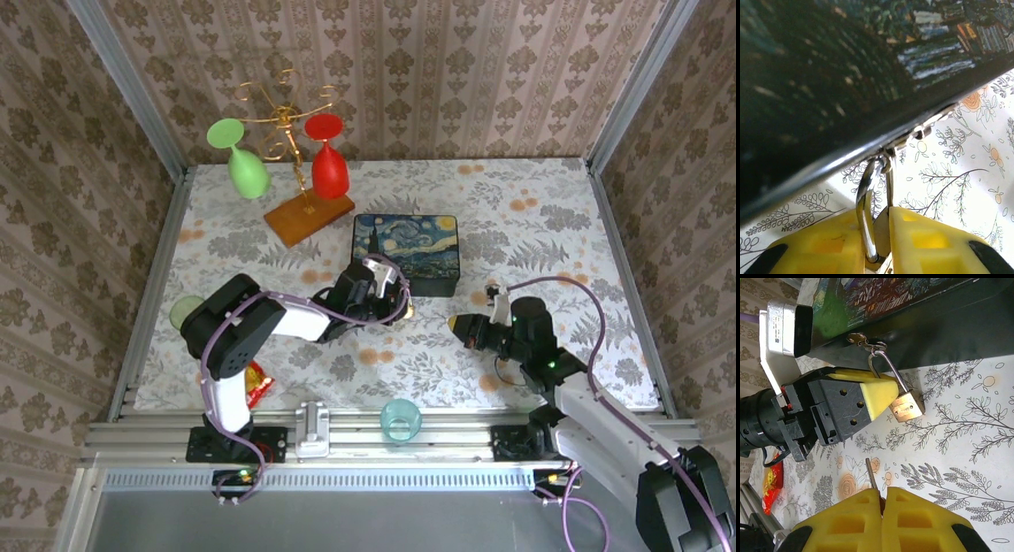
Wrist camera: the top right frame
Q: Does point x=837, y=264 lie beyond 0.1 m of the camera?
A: No
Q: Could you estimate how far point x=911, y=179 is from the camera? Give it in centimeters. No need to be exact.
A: Approximately 14 cm
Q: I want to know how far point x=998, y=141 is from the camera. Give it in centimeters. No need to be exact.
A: Approximately 22 cm
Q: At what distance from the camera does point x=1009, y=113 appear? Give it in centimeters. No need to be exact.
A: Approximately 26 cm
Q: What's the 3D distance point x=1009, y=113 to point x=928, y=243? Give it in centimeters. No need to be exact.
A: Approximately 24 cm
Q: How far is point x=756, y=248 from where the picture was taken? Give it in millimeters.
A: Approximately 88 mm
